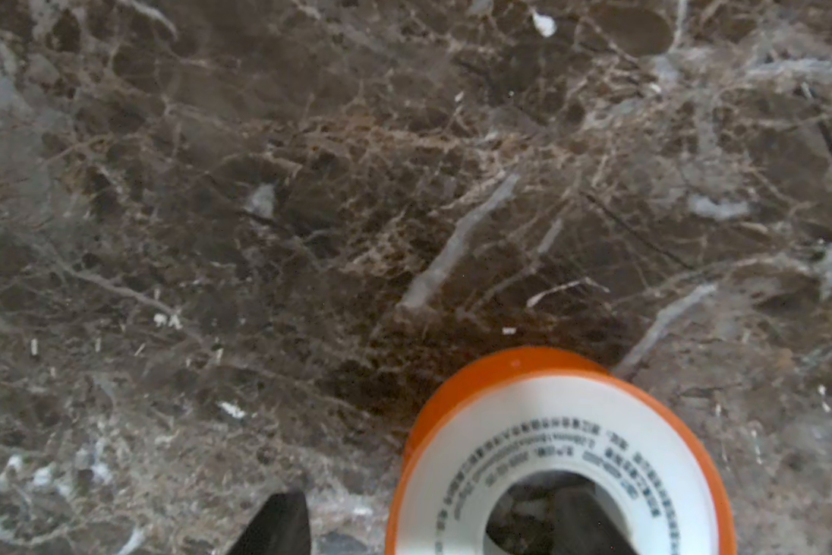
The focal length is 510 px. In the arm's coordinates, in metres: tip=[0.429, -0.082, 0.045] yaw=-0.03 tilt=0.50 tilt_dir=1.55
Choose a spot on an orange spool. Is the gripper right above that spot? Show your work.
Orange spool: at (559, 450)
Spot straight below the gripper: (428, 488)
Error right in the image ~ 0.027 m
Error up in the image ~ 0.007 m
Image right, in the arm's axes = (cos(yaw), sin(yaw)) = (cos(-0.03), sin(-0.03)) = (1.000, -0.030)
Image up, in the arm's axes = (-sin(yaw), cos(yaw)) = (0.030, 1.000)
Move = error right * image right + error up * image up = 0.027 * (1.000, -0.030) + 0.007 * (0.030, 1.000) = (0.027, 0.006) m
Target = tip + move = (0.429, -0.082) + (0.027, 0.006) = (0.456, -0.076) m
Length of the move = sqrt(0.027**2 + 0.006**2) = 0.028 m
Lined up (within 0.02 m)? 0.028 >= 0.02, so no
